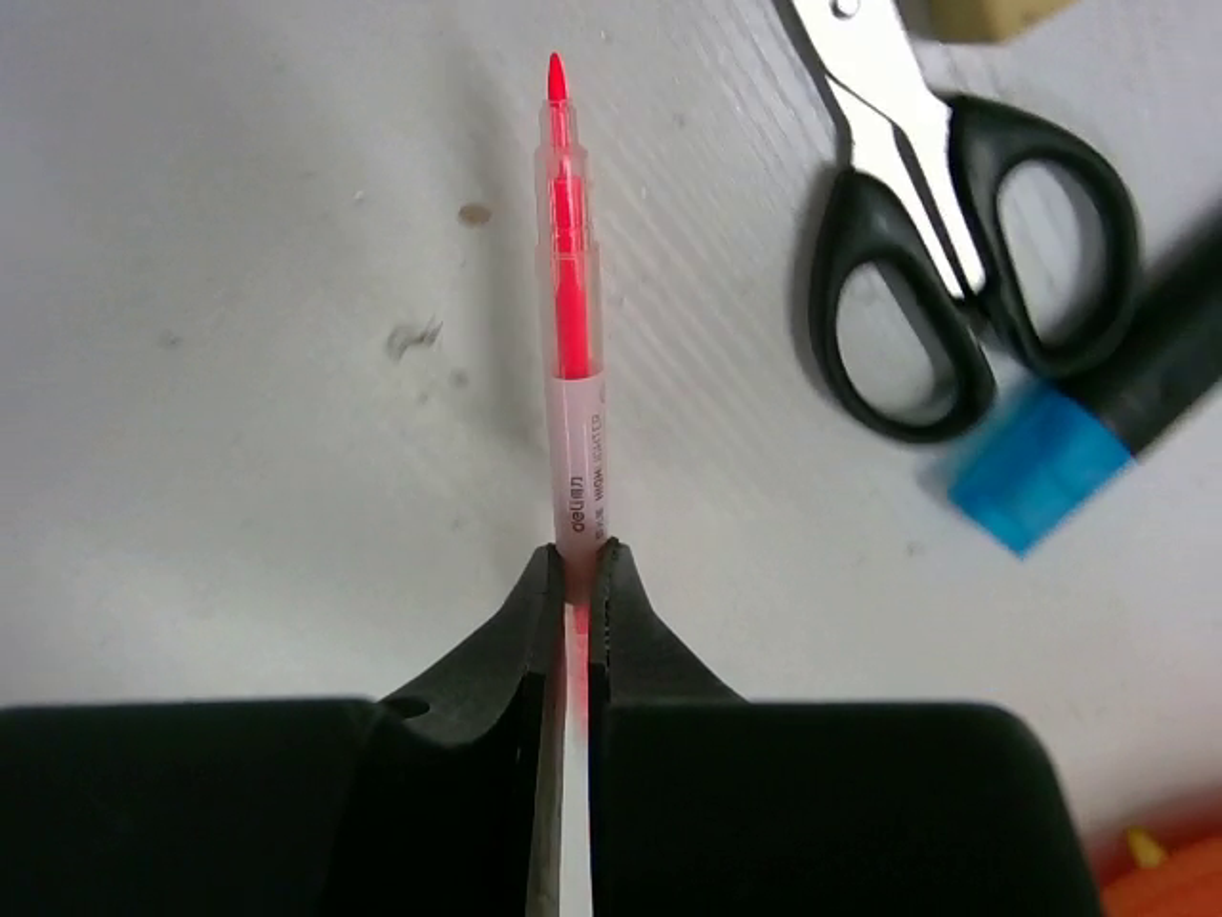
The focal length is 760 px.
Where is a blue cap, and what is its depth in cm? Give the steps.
Position in the image: (1051, 457)
Endpoints: (983, 526), (1093, 416)
Apparent span = √((1093 - 983)² + (526 - 416)²) = 156 px
Real span ≈ 3.2 cm
Distance from the camera = focal length × real span / apparent span = 760 × 3.2 / 156 = 15.6 cm
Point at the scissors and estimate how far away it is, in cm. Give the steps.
Position in the image: (913, 205)
Endpoints: (822, 223), (1132, 207)
Apparent span = √((1132 - 822)² + (223 - 207)²) = 310 px
Real span ≈ 5.9 cm
Distance from the camera = focal length × real span / apparent span = 760 × 5.9 / 310 = 14.5 cm
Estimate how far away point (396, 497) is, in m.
0.17
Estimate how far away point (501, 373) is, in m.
0.15
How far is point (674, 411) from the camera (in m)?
0.16
